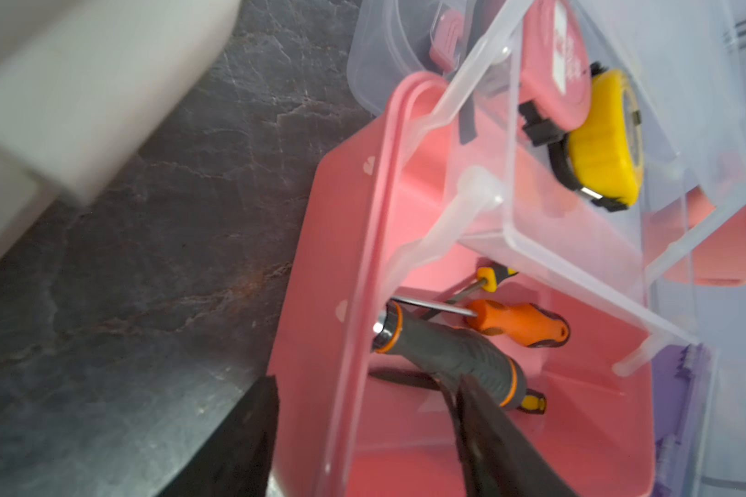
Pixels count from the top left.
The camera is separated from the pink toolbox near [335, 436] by 0.080 m.
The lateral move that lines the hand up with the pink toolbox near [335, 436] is 0.006 m left.
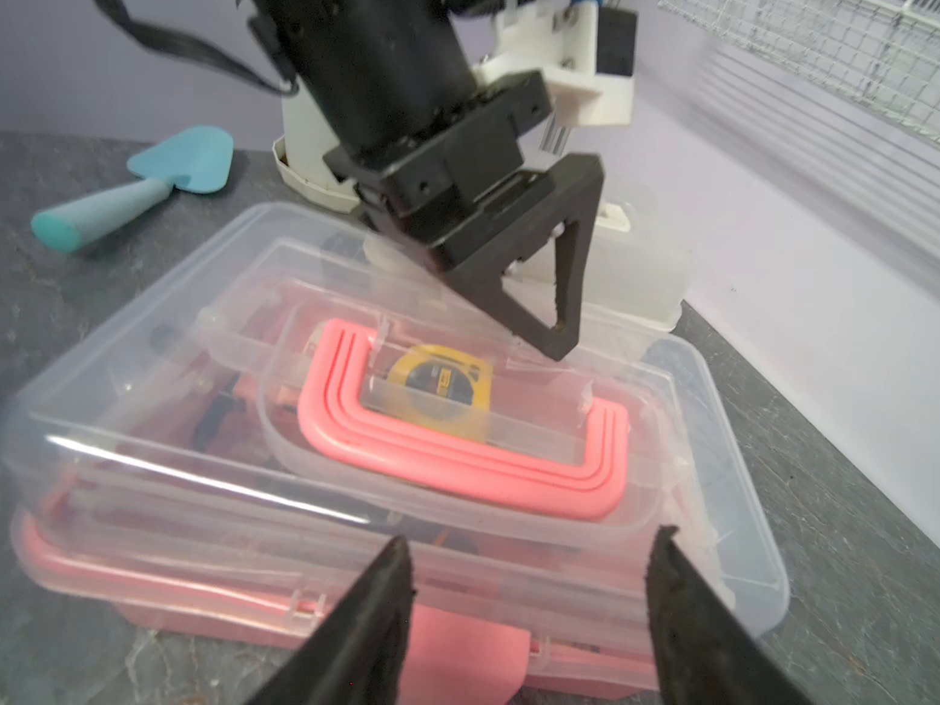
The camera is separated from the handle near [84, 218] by 0.282 m.
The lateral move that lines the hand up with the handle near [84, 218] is 0.306 m left.
